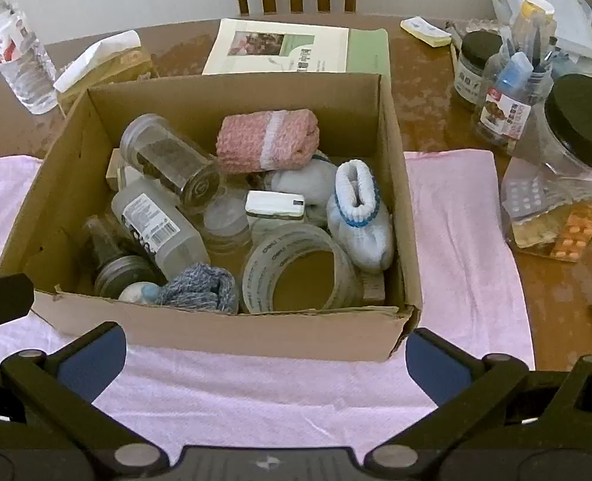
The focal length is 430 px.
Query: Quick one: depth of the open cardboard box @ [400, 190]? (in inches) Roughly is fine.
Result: Estimated at 11 inches.
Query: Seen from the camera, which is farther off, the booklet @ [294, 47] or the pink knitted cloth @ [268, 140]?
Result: Looks like the booklet.
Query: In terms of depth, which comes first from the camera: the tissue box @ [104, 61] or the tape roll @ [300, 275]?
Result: The tape roll is nearer.
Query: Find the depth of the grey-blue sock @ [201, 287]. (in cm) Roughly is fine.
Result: About 29 centimeters.
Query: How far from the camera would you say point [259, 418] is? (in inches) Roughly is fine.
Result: 12 inches, roughly.
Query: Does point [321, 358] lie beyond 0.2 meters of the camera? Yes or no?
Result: yes
